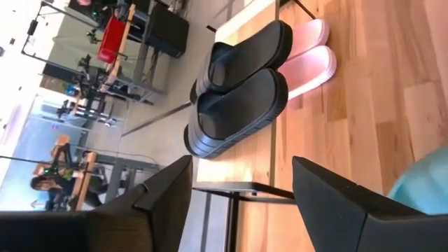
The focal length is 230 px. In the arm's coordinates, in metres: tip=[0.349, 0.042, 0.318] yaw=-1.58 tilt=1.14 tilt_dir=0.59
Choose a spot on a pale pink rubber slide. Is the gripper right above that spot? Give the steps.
Pale pink rubber slide: at (309, 70)
Spot straight below the gripper: (434, 219)
Gap right in the image ≈ -0.094 m
Gap up in the image ≈ 0.298 m
Image right, in the arm's axes = (cos(yaw), sin(yaw)) = (cos(-1.58), sin(-1.58)) = (-0.009, -1.000)
Image up, in the arm's axes = (-sin(yaw), cos(yaw)) = (1.000, -0.009)
Move = gap right · image right + gap up · image up = -0.094 · (-0.009, -1.000) + 0.298 · (1.000, -0.009) = (0.299, 0.091) m
New position = tip + move = (0.349, 0.042) + (0.299, 0.091) = (0.648, 0.133) m
Length of the move = √(0.299² + 0.091²) = 0.313 m
Lined up (within 0.02 m)? 0.313 ≥ 0.02, so no
